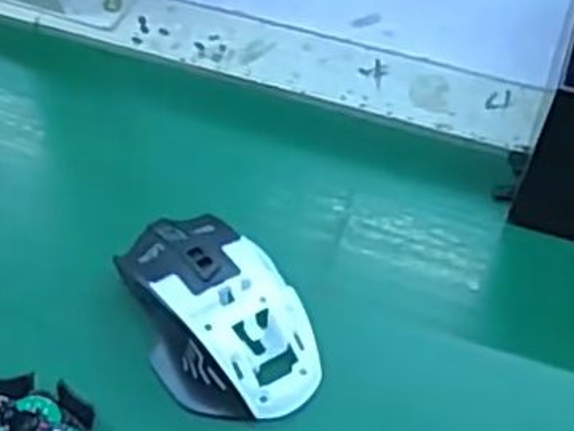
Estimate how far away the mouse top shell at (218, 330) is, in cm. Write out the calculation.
Opposite edges: (185, 219), (260, 422)
True size ≈ 9.9 cm
Size in pixels = sqrt((260 - 185)^2 + (422 - 219)^2) = 216 px
Focal length ≈ 890 px
Depth = focal length * true size / size in pixels = 890 * 9.9 / 216 = 40.8 cm
